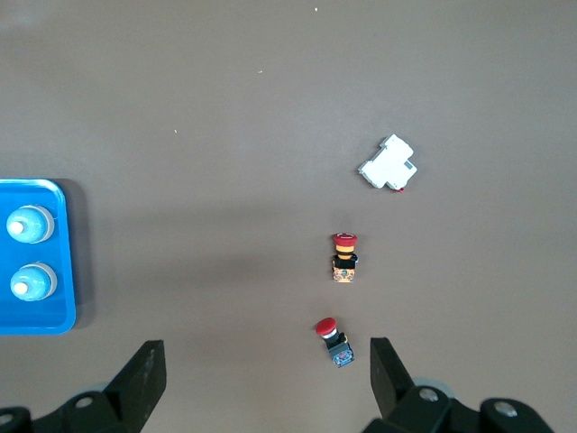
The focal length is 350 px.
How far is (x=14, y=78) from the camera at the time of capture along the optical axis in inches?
21.98

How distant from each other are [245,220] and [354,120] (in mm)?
243

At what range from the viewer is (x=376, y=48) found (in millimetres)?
548

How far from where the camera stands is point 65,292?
1.894ft

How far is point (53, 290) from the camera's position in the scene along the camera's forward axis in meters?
0.59

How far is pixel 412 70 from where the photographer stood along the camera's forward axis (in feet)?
1.81

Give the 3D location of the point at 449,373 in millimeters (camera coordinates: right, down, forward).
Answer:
(287, 282, 625)

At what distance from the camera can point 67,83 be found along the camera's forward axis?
1.835ft

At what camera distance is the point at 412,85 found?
1.823 ft

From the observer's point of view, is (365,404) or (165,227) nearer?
(165,227)

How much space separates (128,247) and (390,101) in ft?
1.65

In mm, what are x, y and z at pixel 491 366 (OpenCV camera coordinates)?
(363, 268, 623)

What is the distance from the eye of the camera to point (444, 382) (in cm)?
62.8

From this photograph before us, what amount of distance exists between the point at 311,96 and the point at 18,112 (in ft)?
1.57

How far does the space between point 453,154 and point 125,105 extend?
541 millimetres

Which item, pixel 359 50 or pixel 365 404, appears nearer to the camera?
pixel 359 50

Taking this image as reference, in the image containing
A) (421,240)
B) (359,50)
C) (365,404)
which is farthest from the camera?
(365,404)

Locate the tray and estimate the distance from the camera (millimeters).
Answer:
[62, 316], 603 millimeters
